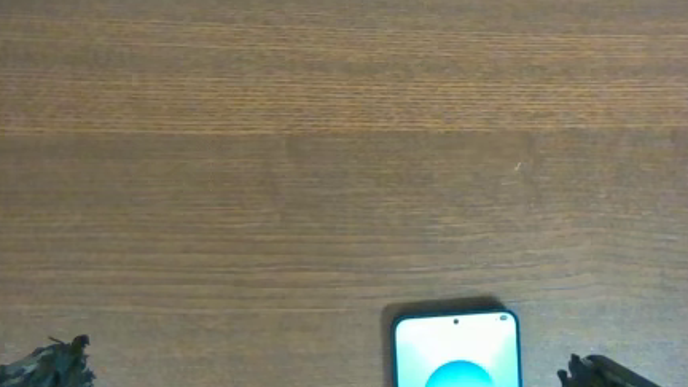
From where the picture was taken, the point at 639,177 is about 325 mm away.
The point at 588,279 appears at a camera distance of 320 mm.
From the viewpoint of this photo, the point at 561,104 is 321 mm away.
From the lens, the point at 655,320 is about 323 mm away.
The z-distance from the camera to the point at 247,3 is 304 mm.
Measured point to point, the point at 365,381 and the point at 647,97 are 249 mm apart.
